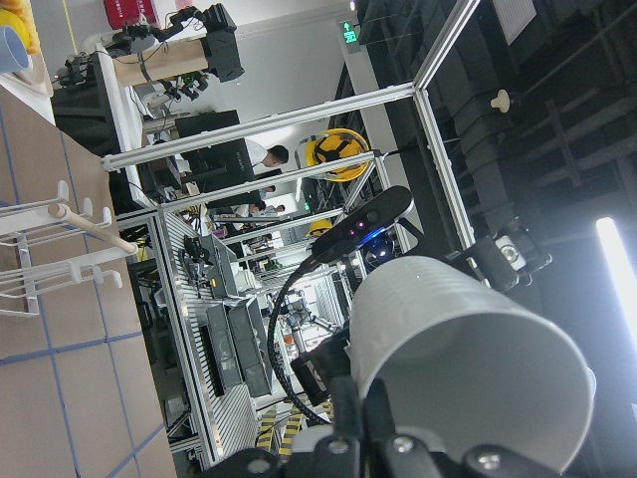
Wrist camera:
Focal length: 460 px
Can you tell how far point (x=139, y=103) is from the camera? Tell me briefly.

Roughly 227.5 centimeters from the viewpoint.

What's the camera depth reading for point (x=340, y=338)? Tell me briefly.

Approximately 23.9 centimeters.

hey which is further back, point (x=46, y=455) or point (x=88, y=122)
Answer in a sentence.

I think point (x=88, y=122).

what is distance of point (x=423, y=298) to the camera
Tell me briefly.

15.7 centimeters or so.

